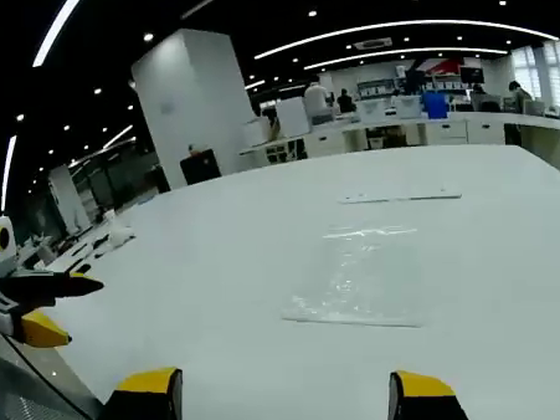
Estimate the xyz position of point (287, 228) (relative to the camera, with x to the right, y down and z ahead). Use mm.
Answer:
(16, 38, 555)

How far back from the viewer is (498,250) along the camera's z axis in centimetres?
28.9

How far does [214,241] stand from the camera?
1.959 ft

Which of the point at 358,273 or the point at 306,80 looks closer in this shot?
the point at 358,273

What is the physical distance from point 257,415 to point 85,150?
626.0 centimetres

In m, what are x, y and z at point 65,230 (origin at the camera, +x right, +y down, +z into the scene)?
(-4.475, 0.246, 4.122)

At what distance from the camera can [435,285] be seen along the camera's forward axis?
0.278 meters

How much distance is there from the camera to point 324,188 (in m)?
0.746

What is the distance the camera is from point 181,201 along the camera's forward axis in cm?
115.4

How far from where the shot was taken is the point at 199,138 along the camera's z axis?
8.658 ft

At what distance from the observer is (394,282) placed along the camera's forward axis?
1.012 ft

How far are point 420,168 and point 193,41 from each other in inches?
107.87

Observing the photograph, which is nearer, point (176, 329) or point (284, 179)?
point (176, 329)

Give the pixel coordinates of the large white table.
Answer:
(504,337)

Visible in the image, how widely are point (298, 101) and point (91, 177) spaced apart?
4791 millimetres

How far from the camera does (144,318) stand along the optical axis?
374mm

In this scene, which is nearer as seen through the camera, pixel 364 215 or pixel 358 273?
pixel 358 273

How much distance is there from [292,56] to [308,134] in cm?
394.3
